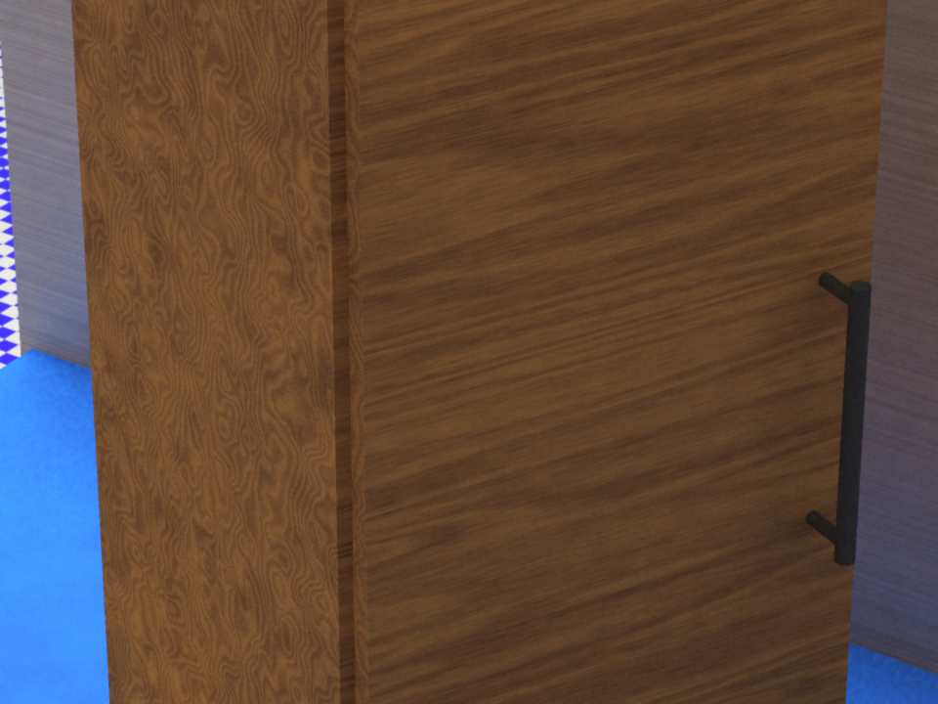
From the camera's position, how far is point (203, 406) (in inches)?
75.49

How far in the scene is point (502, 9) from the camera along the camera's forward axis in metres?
1.708

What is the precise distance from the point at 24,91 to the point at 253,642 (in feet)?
2.342

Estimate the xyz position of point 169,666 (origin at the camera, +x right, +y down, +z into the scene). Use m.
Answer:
(-0.164, 0.172, 2.052)

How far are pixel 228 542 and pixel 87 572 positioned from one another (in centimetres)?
47.2

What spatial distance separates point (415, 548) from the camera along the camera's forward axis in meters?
1.820

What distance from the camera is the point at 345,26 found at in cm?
168.4

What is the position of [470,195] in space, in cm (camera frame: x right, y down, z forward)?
(0.1, -7.3, 174.5)

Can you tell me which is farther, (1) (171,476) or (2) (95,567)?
(2) (95,567)

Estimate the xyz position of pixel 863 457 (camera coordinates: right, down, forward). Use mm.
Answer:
(236, 63, 2253)

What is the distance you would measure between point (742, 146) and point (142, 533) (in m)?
0.428

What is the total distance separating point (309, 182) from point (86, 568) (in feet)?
2.328

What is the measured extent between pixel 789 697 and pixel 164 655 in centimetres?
34.2

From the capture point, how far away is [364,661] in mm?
1839

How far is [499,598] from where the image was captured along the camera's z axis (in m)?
1.863

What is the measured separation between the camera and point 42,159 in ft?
8.403

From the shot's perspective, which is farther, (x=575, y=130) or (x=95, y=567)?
(x=95, y=567)

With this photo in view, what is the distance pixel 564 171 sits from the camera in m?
1.768

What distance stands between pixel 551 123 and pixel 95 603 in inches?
28.14

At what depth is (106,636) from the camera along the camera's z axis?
2127 millimetres

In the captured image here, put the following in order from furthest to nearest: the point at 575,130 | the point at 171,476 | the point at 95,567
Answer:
1. the point at 95,567
2. the point at 171,476
3. the point at 575,130

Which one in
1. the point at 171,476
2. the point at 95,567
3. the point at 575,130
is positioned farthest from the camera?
the point at 95,567
